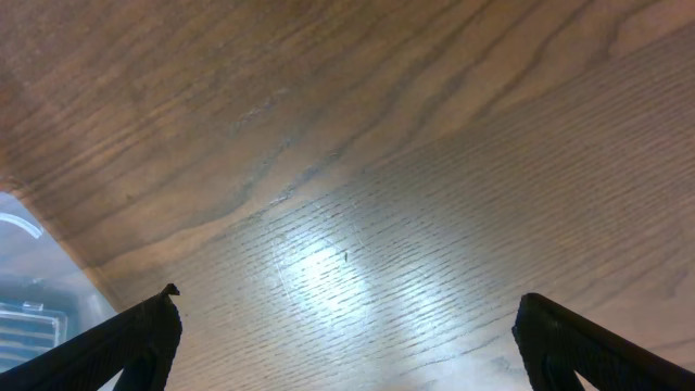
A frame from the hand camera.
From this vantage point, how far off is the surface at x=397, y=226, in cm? 23.1 cm
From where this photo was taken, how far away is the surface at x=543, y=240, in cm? 23.4 cm
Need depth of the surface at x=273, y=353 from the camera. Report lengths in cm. 27.1 cm
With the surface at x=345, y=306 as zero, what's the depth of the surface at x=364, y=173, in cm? -3.6 cm
